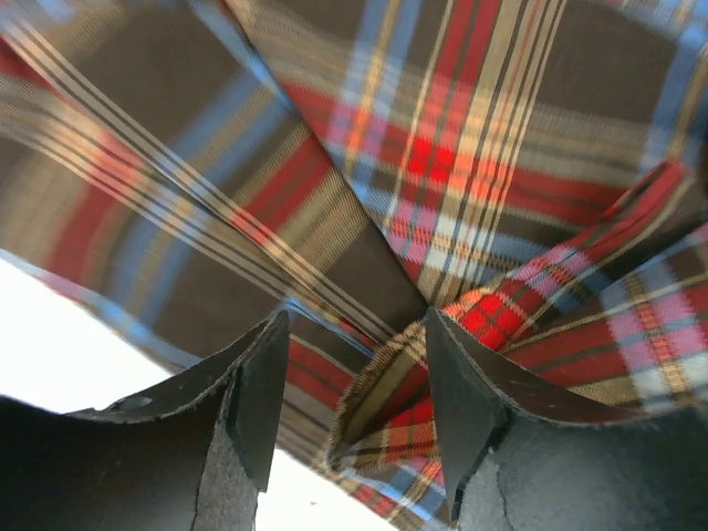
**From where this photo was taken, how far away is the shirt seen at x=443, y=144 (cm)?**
17.0

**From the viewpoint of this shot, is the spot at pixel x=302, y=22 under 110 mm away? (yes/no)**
No

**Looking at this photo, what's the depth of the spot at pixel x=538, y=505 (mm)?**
60

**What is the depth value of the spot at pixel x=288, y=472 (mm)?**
198

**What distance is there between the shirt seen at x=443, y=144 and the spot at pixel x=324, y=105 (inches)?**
1.9

